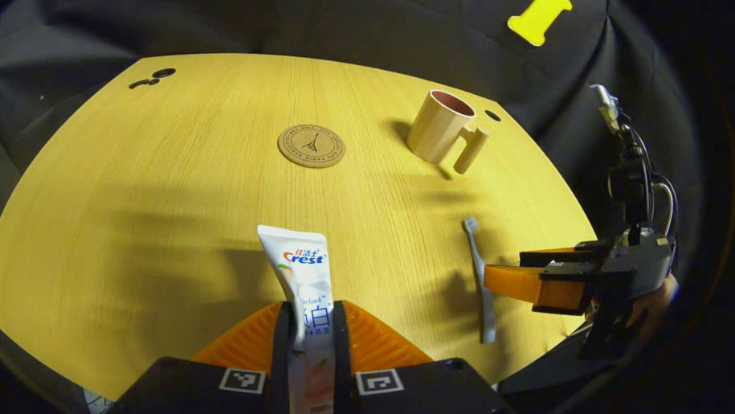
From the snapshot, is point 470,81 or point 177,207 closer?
point 177,207

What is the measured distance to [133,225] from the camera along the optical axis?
7.05 inches

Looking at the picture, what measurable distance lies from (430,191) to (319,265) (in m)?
0.250

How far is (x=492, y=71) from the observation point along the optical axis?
600mm

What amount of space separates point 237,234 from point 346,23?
54.2 cm

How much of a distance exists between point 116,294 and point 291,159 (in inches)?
10.44

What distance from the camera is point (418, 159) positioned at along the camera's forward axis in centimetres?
39.2

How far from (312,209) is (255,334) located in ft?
0.621

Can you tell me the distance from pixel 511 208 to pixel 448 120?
0.712 feet

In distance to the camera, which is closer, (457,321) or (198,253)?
(198,253)

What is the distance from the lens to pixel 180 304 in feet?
0.535

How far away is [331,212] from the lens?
277 millimetres

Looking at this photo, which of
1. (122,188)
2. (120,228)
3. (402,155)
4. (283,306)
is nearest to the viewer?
(283,306)

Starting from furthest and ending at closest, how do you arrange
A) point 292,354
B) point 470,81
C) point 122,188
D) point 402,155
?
point 470,81, point 402,155, point 122,188, point 292,354

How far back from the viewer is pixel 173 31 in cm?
31.6

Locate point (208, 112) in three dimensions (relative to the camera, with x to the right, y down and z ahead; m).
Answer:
(-0.233, -0.162, 0.308)

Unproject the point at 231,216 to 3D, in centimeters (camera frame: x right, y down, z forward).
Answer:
(-13.5, 1.2, 23.2)

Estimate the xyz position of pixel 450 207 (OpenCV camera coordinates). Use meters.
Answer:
(0.117, 0.002, 0.349)

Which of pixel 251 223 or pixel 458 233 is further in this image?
pixel 458 233

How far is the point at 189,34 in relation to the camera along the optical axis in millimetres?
346

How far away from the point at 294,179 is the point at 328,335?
0.217 m

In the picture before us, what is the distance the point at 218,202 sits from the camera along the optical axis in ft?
0.768

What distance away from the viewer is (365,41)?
490 mm
